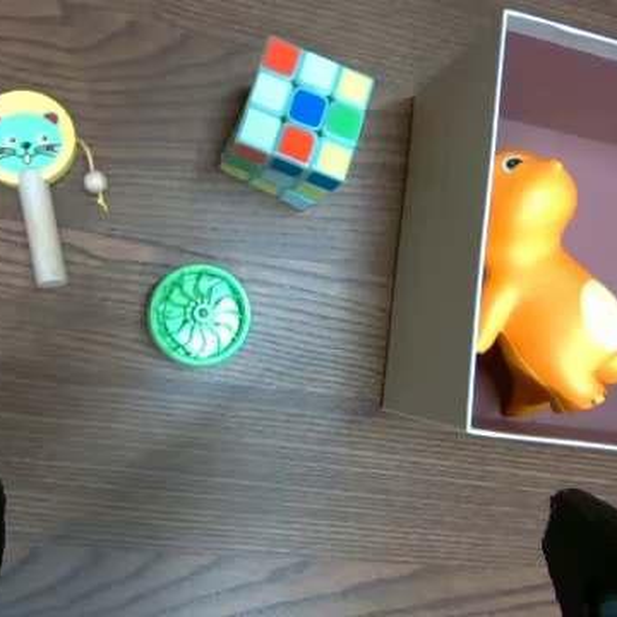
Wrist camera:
In this wrist-cam shot, is the orange toy at (556, 316) right of the fingers? (Y/N) Y
In the image from the wrist camera, what shift lines the gripper up on the cube at (288, 151)? Use inches. Right by 0.2 in / up by 0.9 in
I need the approach-axis distance from the fingertips to the cube at (288, 151). Use inches. 7.8 in
